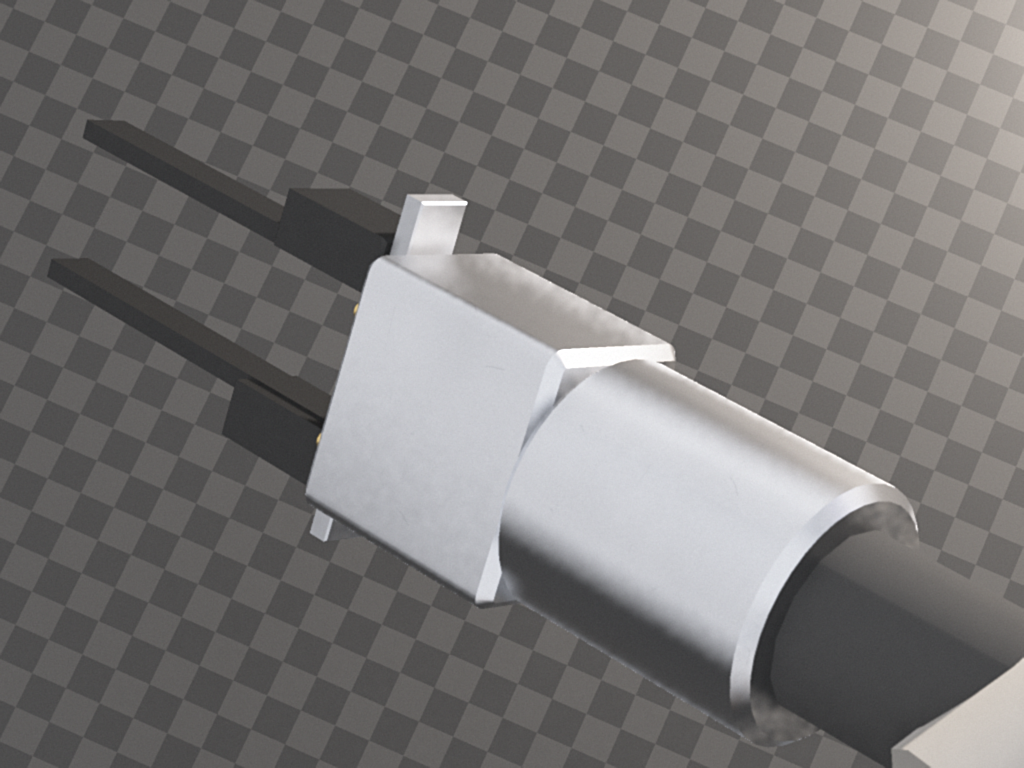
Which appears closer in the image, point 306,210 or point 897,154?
point 306,210

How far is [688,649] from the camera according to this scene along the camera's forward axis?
0.693m

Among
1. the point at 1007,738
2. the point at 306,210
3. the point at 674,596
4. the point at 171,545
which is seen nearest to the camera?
the point at 1007,738

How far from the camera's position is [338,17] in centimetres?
110.5

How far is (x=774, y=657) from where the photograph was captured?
0.690 meters

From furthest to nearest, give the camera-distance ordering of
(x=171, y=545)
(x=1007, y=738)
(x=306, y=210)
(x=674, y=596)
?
1. (x=171, y=545)
2. (x=306, y=210)
3. (x=674, y=596)
4. (x=1007, y=738)

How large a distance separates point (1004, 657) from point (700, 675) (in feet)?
0.228

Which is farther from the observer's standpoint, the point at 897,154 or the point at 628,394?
the point at 897,154

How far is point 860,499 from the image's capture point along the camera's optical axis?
69.2 cm

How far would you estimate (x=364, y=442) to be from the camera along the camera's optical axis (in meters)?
0.759

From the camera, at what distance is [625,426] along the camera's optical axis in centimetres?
71.3

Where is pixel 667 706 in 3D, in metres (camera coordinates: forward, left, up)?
(1.038, -0.051, -0.105)

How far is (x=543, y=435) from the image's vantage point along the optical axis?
28.29 inches

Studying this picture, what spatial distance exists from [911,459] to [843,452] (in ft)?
0.074

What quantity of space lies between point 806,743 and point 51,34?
13.96 inches

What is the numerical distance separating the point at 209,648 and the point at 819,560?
0.395 metres

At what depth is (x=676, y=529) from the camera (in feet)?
2.277

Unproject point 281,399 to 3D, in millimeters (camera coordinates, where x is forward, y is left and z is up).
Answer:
(799, 58, -4)

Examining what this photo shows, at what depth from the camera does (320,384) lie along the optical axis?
106.8cm

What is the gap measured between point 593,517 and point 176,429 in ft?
1.249

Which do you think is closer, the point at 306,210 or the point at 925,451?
the point at 306,210

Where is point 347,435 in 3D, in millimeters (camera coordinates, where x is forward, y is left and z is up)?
(763, 39, -12)

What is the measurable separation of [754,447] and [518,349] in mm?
61
